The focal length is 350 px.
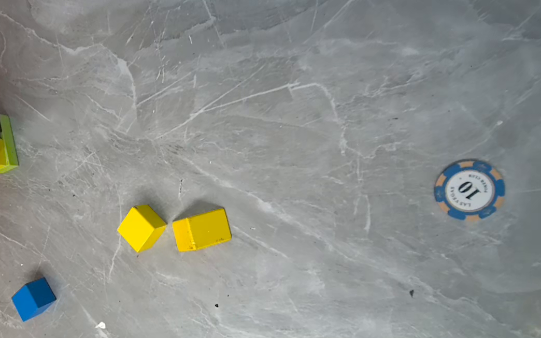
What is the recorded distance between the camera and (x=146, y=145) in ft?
1.100

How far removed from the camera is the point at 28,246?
0.351 meters

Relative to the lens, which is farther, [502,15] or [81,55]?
[81,55]

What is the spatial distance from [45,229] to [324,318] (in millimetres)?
306

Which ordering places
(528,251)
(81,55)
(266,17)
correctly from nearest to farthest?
(528,251), (266,17), (81,55)

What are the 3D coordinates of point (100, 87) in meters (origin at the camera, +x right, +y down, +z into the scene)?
(-0.180, -0.083, 0.346)

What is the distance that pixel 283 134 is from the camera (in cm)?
31.9

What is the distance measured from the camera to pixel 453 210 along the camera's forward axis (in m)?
0.299

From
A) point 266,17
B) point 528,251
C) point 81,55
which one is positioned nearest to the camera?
point 528,251

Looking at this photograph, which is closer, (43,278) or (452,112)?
(452,112)

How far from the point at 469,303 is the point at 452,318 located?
0.016 m

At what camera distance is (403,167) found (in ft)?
1.003

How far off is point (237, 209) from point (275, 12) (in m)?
0.164

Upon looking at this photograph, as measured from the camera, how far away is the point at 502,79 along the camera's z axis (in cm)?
30.1

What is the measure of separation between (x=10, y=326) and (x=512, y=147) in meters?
0.515

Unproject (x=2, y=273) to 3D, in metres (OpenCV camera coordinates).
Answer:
(-0.329, 0.120, 0.356)

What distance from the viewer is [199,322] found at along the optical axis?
1.053 ft

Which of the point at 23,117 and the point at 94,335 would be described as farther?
the point at 23,117

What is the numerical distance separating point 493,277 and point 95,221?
34.1 centimetres

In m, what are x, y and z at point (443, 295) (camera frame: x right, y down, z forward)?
(0.122, 0.089, 0.298)

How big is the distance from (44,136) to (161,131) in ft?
0.495

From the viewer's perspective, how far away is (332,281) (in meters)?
0.308

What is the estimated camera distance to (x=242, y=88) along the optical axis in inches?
12.80
